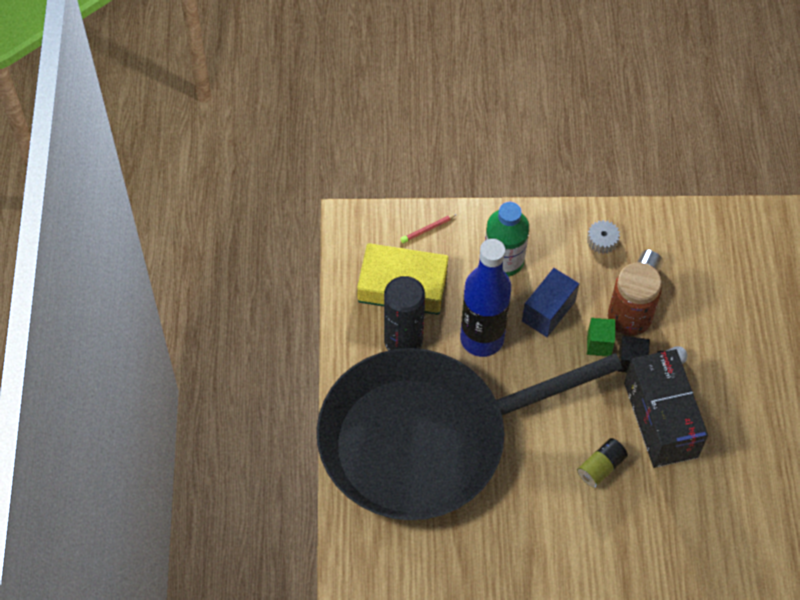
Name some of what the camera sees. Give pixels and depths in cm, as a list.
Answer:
- jar (635, 298): 204.1 cm
- pan (422, 430): 205.4 cm

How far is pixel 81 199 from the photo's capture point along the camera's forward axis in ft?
6.164

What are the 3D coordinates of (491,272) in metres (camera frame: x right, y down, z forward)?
(0.113, -0.034, 1.944)

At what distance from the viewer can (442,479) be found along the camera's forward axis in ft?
6.630

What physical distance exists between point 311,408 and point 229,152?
1.873ft

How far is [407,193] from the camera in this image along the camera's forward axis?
9.844 ft

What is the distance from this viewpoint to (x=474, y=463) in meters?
2.032

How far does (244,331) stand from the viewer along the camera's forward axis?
2853mm

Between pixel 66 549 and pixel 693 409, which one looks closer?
pixel 66 549

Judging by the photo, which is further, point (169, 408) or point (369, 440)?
point (169, 408)

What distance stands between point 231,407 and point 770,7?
4.575ft

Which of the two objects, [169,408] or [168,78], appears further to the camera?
[168,78]

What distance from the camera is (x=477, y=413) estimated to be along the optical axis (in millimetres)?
2058

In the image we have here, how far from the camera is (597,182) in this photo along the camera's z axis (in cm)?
301.7

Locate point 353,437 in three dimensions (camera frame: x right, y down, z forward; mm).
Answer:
(-60, 179, 2048)

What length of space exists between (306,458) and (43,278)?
3.725ft

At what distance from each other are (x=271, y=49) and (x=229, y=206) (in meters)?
0.379

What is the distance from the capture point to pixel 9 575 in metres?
1.491
